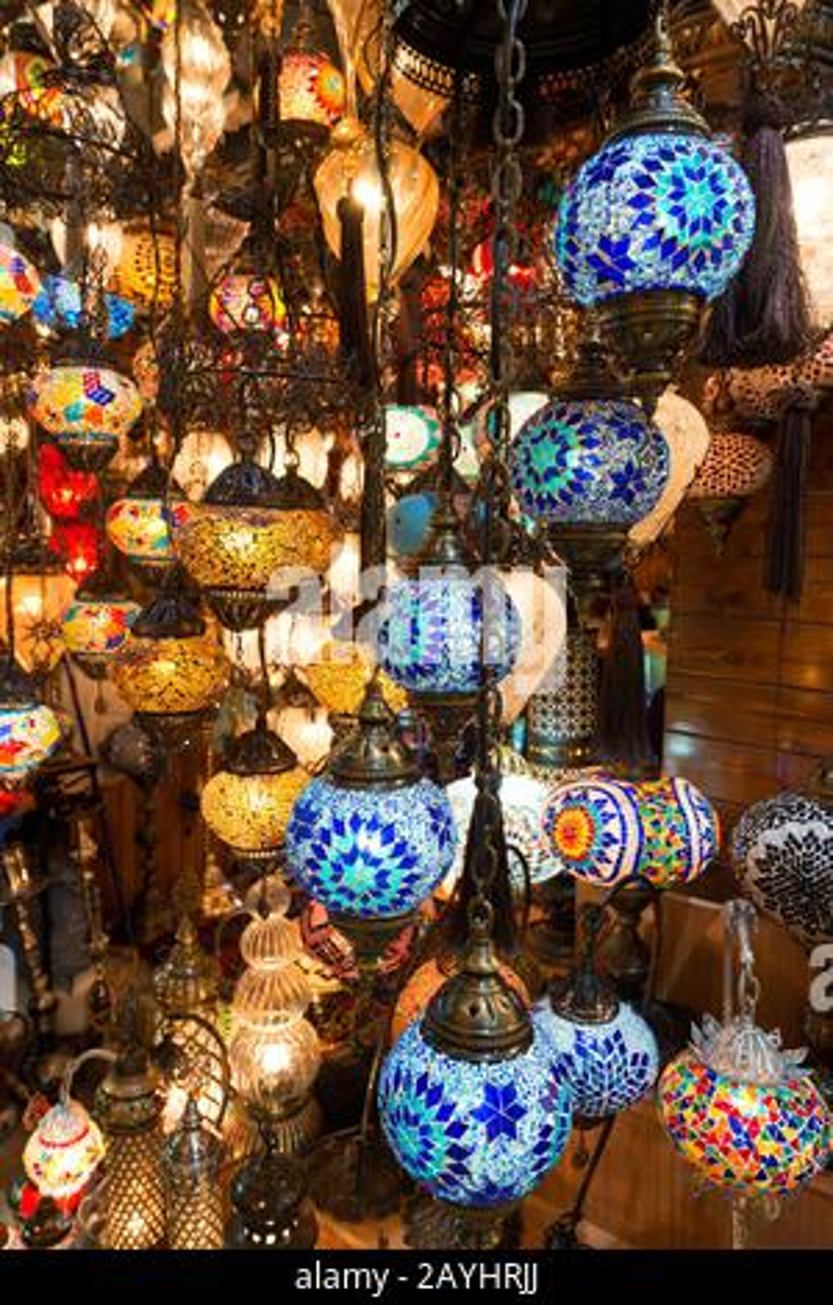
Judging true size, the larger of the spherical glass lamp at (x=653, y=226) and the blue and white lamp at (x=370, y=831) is the spherical glass lamp.
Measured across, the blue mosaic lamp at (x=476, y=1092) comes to 0.147m.
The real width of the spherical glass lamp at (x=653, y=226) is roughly 0.161m.
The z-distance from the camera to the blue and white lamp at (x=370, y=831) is 0.983m.
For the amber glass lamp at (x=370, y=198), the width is 0.160m.
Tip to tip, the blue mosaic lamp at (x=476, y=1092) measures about 0.225m.
